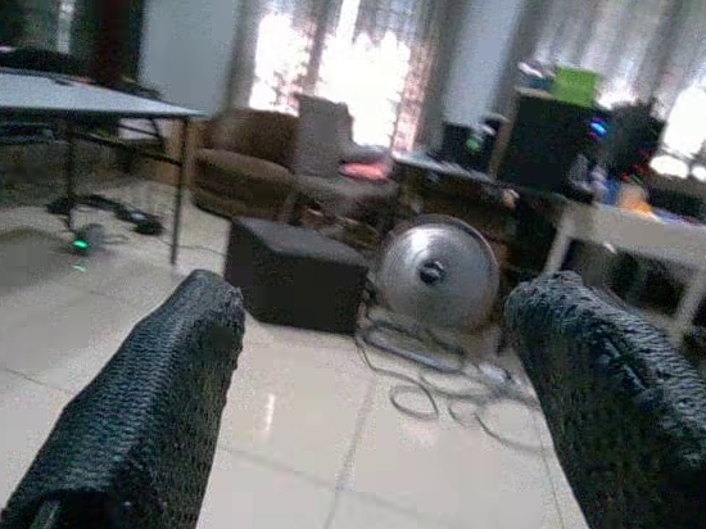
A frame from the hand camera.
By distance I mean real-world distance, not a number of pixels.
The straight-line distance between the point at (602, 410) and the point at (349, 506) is 118 cm.
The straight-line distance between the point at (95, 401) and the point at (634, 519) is 7 cm.
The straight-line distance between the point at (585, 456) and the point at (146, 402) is 6 cm.
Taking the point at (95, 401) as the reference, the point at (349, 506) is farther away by 108 cm.
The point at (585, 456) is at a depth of 8 cm.
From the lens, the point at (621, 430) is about 7 cm away.
